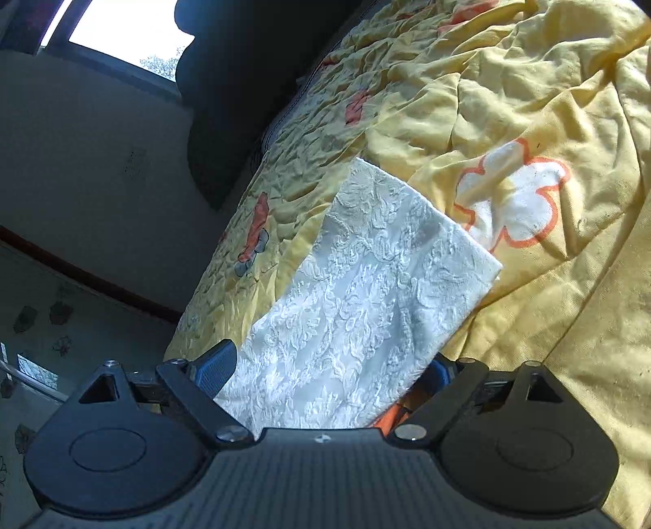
Question: Find the distance between the point at (494, 303) and the camera. Answer in centimetres. Answer in JSON.
Answer: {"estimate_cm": 12.2}

Question: Distance of the point at (140, 470) from the lens? Answer in centimetres. Answer in JSON.
Answer: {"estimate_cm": 4.0}

Question: Along the viewing direction, how far away is the point at (166, 296)? Answer in centimetres. Answer in JSON.
Answer: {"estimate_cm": 166.2}

